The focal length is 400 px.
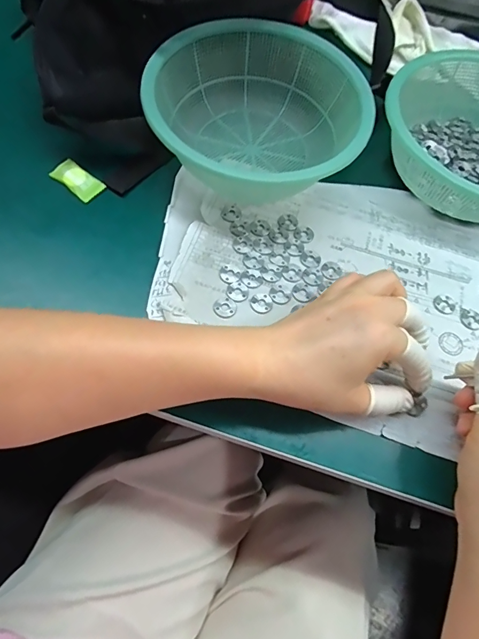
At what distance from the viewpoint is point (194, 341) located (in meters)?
0.24

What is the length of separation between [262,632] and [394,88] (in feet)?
1.73

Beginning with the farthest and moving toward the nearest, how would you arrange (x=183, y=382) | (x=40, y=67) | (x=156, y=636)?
1. (x=156, y=636)
2. (x=40, y=67)
3. (x=183, y=382)

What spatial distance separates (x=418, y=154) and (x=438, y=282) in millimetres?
120

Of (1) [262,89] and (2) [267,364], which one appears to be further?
(1) [262,89]

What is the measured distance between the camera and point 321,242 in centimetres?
34.3

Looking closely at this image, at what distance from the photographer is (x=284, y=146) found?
0.39 meters

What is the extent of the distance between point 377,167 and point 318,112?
0.278ft

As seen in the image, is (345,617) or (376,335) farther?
(345,617)

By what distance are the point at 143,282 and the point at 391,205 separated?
236 millimetres

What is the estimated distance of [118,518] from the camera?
416mm

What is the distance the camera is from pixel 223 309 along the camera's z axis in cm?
30.7

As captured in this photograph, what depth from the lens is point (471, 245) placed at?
1.167 feet

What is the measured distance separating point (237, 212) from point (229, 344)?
158 millimetres

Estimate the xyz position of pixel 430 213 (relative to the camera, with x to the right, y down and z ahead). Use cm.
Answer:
(17.7, -9.8, 36.8)

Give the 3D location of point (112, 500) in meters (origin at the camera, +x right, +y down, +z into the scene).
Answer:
(-0.138, 0.196, 0.431)

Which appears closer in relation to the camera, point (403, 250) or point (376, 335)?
point (376, 335)

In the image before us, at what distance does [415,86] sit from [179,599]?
56.4 centimetres

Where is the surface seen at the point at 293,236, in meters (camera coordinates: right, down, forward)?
(0.047, -0.072, 0.344)

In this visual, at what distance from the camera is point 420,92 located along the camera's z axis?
406 mm

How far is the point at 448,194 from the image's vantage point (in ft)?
1.18

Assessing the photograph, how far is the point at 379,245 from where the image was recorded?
34.8 cm

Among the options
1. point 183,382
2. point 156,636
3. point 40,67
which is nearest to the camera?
point 183,382
